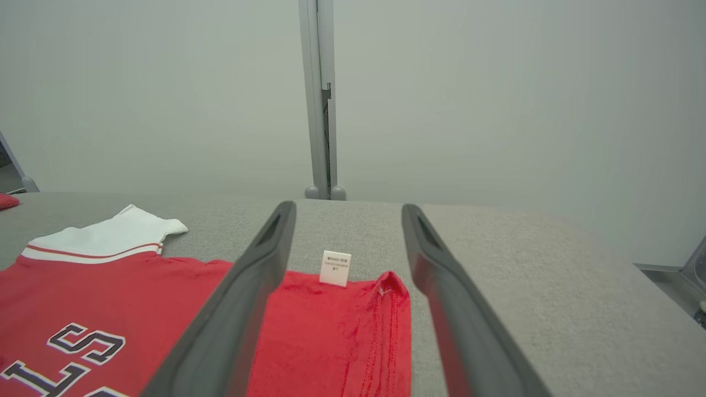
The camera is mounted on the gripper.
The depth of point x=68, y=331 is 8.2 inches.
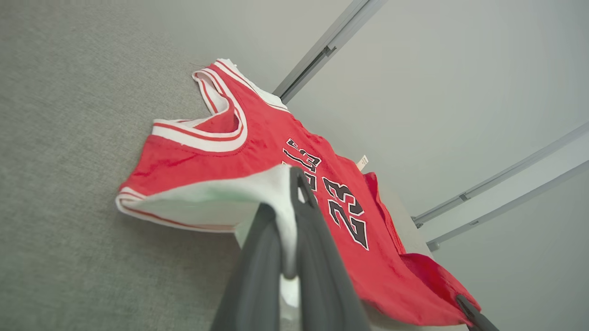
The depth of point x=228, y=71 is 13.6 inches.
